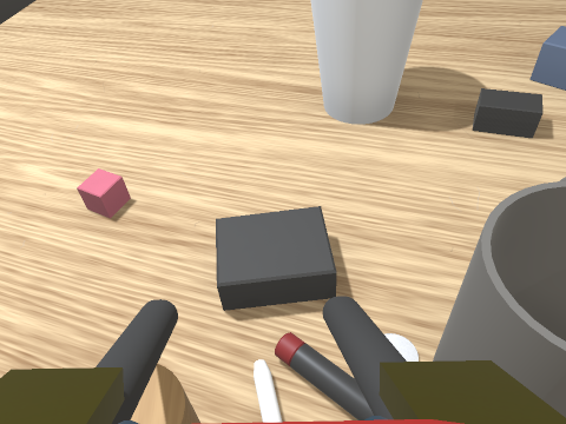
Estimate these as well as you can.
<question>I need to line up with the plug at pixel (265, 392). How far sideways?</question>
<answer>0.8 cm to the right.</answer>
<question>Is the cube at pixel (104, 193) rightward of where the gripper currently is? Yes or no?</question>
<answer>No.</answer>
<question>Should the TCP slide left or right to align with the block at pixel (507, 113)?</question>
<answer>Right.</answer>
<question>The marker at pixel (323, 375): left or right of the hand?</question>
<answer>Right.</answer>
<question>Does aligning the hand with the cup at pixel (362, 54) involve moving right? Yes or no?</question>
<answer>Yes.</answer>
